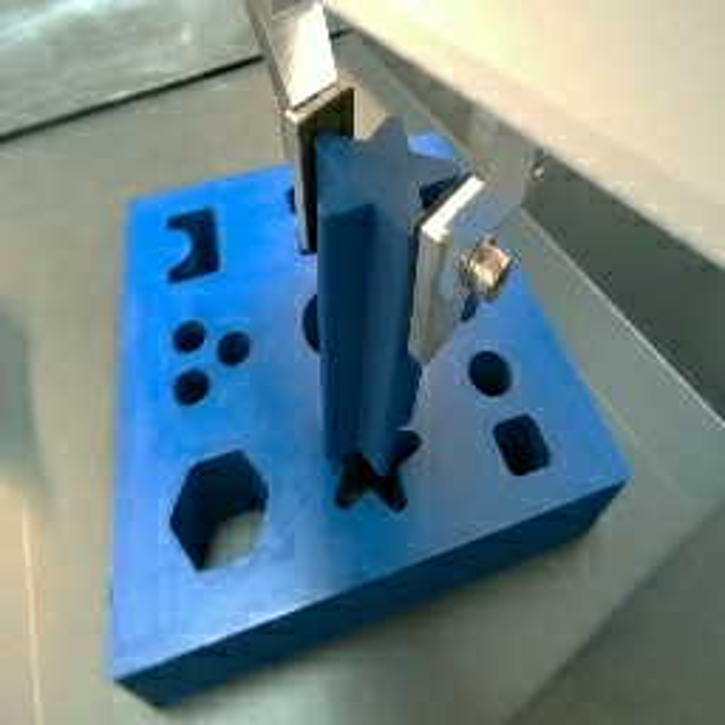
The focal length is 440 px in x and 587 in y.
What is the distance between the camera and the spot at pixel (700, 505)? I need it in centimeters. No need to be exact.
25cm
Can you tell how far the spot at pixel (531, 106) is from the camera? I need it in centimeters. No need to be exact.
8cm
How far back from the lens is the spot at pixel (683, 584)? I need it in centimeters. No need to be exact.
21cm
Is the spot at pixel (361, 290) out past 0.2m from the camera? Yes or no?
No
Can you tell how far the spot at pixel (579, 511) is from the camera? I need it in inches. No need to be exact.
8in
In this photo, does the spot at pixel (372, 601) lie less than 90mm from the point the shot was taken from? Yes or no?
No
